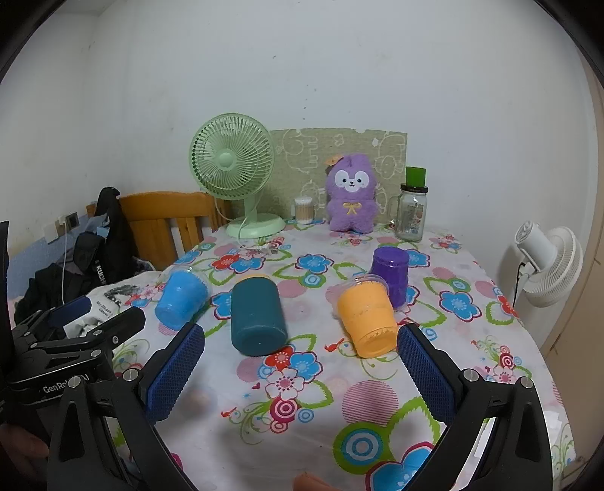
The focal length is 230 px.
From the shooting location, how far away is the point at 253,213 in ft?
2.112

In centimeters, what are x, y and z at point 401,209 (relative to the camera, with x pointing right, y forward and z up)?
(25.3, 53.2, 12.3)

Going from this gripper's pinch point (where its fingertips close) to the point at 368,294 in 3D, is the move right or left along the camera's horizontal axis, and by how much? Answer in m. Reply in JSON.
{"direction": "right", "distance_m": 0.077}

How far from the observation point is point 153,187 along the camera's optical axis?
0.785 metres

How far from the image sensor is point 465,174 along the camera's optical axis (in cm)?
55.2

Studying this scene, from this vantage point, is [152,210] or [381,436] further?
[152,210]

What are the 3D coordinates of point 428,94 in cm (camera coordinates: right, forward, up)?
(37.6, 47.6, 47.7)

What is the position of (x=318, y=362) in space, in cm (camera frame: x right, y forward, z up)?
(2.2, 25.0, -11.9)

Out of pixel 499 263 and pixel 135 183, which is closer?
pixel 499 263

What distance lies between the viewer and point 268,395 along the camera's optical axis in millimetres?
210

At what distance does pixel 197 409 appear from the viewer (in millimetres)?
188

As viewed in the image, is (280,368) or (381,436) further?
(280,368)

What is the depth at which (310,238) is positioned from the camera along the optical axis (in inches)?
23.07

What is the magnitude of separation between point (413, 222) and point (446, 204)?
0.215 meters

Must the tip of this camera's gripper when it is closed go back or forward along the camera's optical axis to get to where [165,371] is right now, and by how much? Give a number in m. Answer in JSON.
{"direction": "back", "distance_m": 0.060}

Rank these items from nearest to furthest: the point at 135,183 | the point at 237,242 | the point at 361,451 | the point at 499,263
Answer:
1. the point at 361,451
2. the point at 237,242
3. the point at 499,263
4. the point at 135,183

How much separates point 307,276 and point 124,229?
87.7 cm

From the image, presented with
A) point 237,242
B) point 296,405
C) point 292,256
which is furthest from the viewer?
point 237,242

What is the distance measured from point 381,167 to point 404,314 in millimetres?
471

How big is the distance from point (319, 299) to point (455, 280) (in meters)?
0.271

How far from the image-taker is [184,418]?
175 millimetres

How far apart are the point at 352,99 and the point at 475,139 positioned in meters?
0.404

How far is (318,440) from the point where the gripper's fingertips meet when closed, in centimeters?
13.2

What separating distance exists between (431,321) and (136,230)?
1107mm

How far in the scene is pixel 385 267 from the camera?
300mm

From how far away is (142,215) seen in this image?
2.675ft

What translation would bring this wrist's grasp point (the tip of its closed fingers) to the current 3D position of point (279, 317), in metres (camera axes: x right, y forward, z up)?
(-0.025, 0.129, -0.031)
